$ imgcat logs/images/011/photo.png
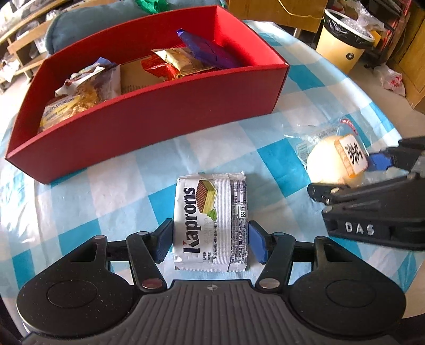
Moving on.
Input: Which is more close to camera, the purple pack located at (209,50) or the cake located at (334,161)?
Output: The cake
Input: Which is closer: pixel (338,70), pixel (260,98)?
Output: Pixel (260,98)
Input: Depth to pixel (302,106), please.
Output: 8.6 inches
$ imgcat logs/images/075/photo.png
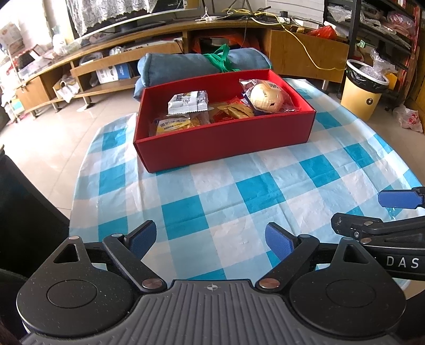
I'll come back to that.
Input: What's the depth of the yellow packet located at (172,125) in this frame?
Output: 12.0 inches
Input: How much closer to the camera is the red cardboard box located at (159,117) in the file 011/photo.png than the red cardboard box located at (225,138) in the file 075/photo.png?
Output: 5.0 inches
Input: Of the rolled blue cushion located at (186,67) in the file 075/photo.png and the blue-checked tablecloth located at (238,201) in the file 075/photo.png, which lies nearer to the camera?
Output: The blue-checked tablecloth
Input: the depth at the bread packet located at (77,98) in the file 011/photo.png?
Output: 6.1 inches
